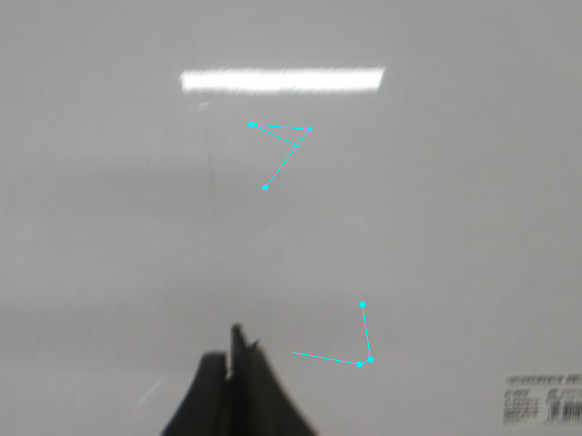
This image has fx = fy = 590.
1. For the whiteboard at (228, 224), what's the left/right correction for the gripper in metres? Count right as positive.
-0.002
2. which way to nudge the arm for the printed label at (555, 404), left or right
right
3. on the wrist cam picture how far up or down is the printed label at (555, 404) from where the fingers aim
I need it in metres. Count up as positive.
-0.123
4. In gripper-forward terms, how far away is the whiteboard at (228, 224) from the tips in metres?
0.187
